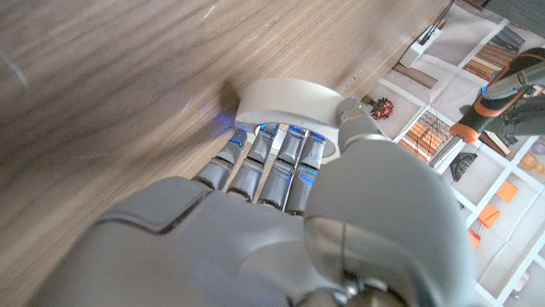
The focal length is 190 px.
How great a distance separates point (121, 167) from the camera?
0.419 feet

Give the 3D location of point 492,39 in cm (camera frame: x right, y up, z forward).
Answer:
(84.2, 43.3, 73.7)

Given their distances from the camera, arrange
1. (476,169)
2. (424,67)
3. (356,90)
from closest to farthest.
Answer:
1. (356,90)
2. (476,169)
3. (424,67)

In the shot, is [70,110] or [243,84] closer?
[70,110]

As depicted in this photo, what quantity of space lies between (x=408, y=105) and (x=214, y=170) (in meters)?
0.807

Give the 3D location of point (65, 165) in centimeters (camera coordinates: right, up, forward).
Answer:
(-11.3, -0.2, 10.1)

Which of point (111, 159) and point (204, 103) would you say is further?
point (204, 103)

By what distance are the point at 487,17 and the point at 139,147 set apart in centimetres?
123.2

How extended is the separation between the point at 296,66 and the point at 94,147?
0.182 metres

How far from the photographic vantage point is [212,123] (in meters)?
0.166

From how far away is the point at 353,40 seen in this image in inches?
10.69

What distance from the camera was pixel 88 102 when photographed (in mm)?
90

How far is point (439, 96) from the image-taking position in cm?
69.1

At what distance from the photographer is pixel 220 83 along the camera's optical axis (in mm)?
143

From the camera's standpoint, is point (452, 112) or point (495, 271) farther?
point (452, 112)

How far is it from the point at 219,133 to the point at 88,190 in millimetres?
99

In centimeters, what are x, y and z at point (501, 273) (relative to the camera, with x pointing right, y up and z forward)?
(62.9, -29.2, 53.0)

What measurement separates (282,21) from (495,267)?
0.818m

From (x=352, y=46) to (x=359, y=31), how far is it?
20mm

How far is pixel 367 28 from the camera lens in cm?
28.1

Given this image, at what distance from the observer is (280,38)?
0.518ft

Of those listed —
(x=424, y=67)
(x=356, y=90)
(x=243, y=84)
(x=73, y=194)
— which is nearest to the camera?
(x=73, y=194)

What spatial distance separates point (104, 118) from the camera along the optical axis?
0.327 feet
